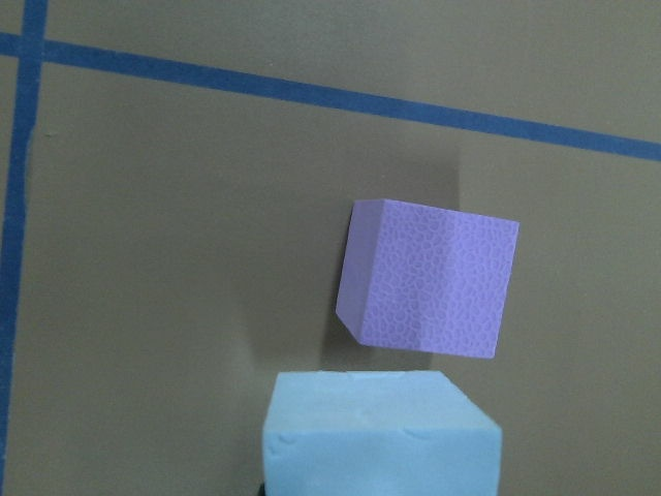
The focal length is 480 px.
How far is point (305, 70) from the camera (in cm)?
23.9
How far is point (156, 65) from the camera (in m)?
0.227
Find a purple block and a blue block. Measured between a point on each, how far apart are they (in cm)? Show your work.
Purple block: pixel (426, 271), depth ≈ 19.7 cm
Blue block: pixel (347, 433), depth ≈ 12.0 cm
Gap in the image plane ≈ 5.1 cm
Depth gap = 19.7 − 12.0 = 7.7 cm
Total distance = √(gap in the image plane² + depth gap²) = √(5.1² + 7.7²) = 9.2 cm
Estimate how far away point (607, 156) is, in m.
0.272
